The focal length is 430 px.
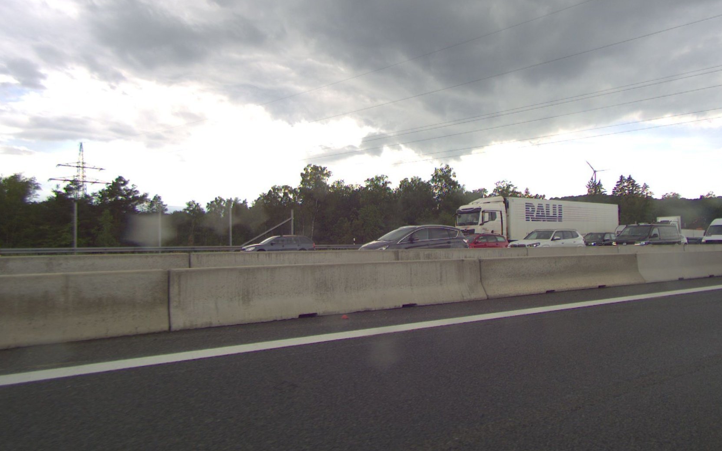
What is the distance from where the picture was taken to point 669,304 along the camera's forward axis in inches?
329

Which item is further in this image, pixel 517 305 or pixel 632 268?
pixel 632 268

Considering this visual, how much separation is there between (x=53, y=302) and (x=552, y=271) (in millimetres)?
9714

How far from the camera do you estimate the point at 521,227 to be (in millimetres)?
30349

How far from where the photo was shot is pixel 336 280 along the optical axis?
7.24 m

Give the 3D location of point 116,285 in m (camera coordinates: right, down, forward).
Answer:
(-3.20, 0.75, 5.59)

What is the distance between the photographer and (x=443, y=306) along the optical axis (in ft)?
25.9

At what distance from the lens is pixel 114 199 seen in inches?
2296

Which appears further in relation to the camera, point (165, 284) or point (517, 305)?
point (517, 305)

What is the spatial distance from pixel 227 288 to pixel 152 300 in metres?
1.01

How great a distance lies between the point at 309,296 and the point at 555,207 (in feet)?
98.2

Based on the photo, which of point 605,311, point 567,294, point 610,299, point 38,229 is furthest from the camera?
point 38,229

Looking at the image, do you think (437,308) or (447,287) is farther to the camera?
(447,287)

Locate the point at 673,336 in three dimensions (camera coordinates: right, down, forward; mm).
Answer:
(4359, 1488, 6025)

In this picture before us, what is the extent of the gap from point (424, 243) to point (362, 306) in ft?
29.9

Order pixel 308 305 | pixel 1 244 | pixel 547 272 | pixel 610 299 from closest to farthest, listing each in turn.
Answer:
1. pixel 308 305
2. pixel 610 299
3. pixel 547 272
4. pixel 1 244

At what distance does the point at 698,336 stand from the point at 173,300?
23.9ft

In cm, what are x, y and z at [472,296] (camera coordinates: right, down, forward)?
(224, 136, 862)

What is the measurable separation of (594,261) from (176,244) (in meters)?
30.2

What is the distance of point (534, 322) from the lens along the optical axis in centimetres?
682

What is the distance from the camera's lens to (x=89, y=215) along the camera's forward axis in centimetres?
5668

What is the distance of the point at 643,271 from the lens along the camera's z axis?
39.9 ft

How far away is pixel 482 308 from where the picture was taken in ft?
24.5
